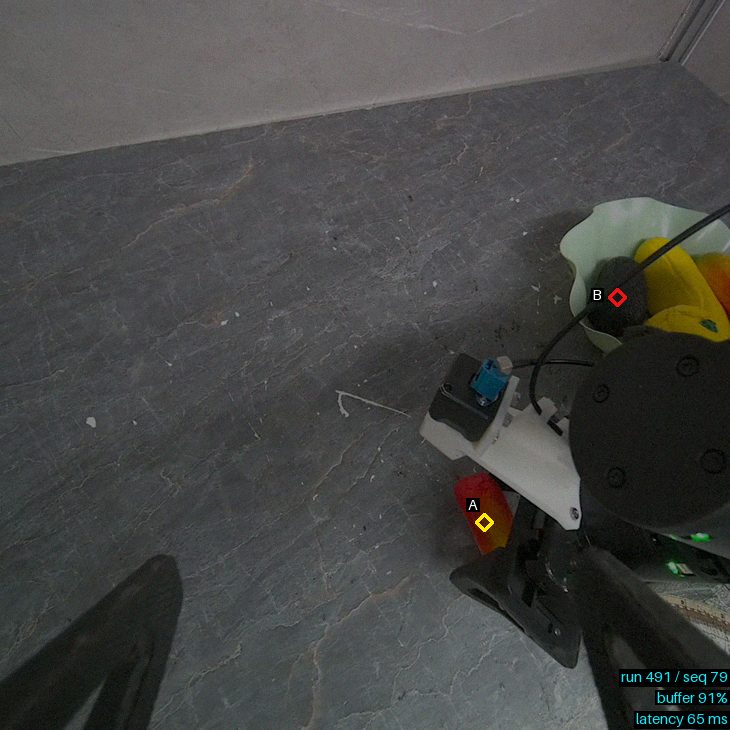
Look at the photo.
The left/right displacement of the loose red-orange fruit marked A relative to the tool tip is 80 millimetres right.
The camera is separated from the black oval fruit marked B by 399 millimetres.
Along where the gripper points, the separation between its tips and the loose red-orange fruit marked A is 151 millimetres.
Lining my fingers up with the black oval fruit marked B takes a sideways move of 238 millimetres right.
